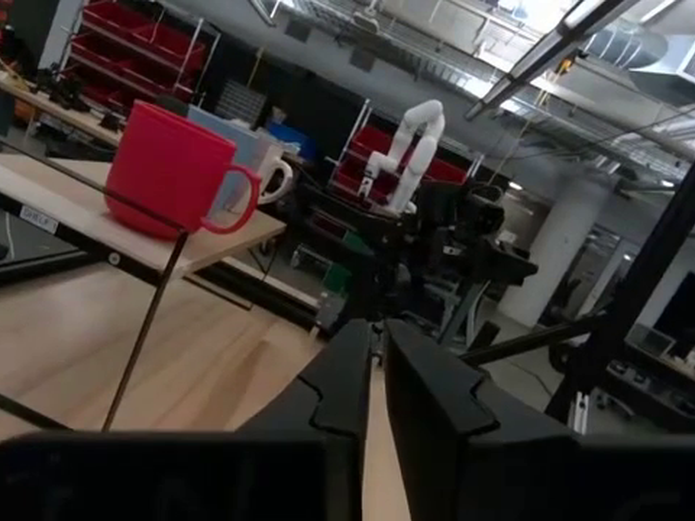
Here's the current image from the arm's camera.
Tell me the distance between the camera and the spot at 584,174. The camera is separated from the spot at 584,174 by 4.49 meters.
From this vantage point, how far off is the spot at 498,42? Relative to the camera, the spot at 498,42 sits at a depth of 4.08 meters.
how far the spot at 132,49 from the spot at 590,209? The distance of the spot at 132,49 from the spot at 590,209 is about 4.59 meters.
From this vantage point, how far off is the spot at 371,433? From the lens, the spot at 371,433 is about 0.54 meters away.
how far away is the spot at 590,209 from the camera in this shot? The scene depth at the spot at 590,209 is 4.50 meters.
